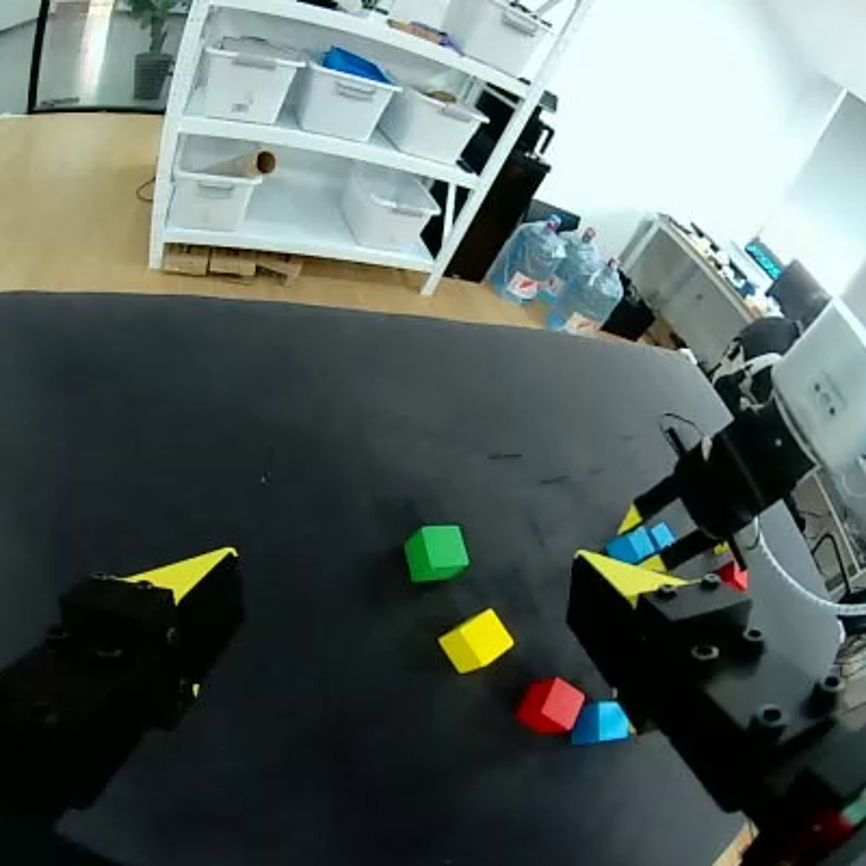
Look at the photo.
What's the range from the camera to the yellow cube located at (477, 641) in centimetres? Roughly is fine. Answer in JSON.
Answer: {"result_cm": 25}
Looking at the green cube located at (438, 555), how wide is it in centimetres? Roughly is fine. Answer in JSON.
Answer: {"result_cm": 4}
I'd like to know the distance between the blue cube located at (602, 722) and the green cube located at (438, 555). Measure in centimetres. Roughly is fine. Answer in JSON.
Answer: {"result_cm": 18}
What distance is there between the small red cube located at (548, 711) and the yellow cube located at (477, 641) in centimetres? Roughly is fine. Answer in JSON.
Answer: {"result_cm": 7}
